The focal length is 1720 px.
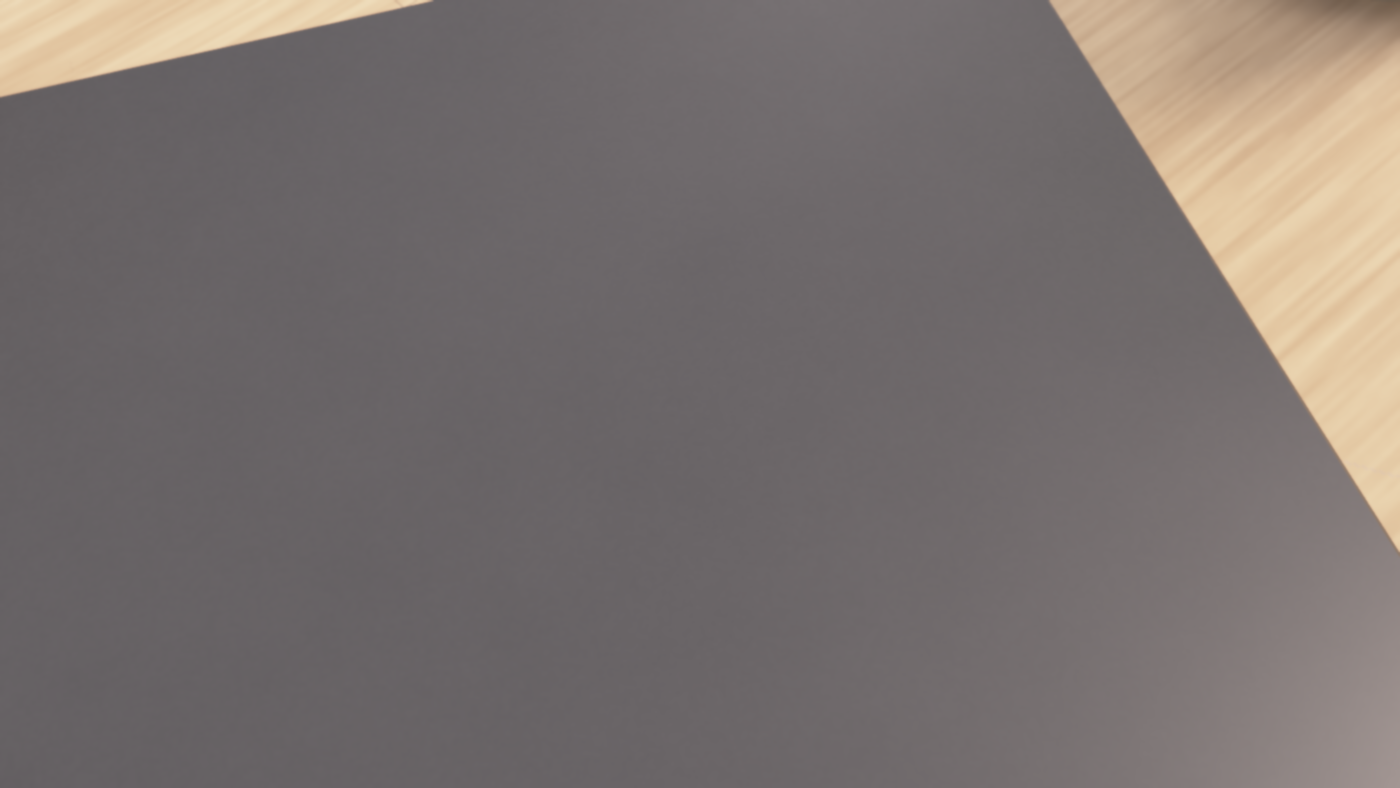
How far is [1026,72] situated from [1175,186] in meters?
0.044

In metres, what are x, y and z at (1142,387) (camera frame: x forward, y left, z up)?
(0.188, -0.048, 0.001)

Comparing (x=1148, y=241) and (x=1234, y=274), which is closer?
(x=1148, y=241)

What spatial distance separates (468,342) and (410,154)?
0.104ft

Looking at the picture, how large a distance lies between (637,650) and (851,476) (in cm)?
3.0

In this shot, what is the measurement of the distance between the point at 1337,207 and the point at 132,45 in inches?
7.41

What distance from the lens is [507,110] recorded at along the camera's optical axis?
0.217 metres

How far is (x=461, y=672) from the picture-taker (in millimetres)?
170

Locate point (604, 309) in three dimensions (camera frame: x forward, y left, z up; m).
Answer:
(0.197, 0.011, 0.010)

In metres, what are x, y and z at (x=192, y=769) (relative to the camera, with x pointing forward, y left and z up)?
(0.165, 0.049, -0.036)

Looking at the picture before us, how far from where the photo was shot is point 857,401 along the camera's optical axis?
0.188 m

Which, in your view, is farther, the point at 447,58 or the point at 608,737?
the point at 447,58

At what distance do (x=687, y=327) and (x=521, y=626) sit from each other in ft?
0.136

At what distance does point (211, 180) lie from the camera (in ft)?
0.696

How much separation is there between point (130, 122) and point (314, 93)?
0.023 metres

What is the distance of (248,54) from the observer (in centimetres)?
22.6

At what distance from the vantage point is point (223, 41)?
0.277m

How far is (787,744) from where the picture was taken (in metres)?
0.164

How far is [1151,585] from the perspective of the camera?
17.3 cm

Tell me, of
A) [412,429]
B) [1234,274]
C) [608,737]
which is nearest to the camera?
[608,737]

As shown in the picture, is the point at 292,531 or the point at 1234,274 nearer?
the point at 292,531

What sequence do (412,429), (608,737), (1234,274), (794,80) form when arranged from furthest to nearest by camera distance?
(1234,274) → (794,80) → (412,429) → (608,737)

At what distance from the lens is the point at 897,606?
0.567 ft
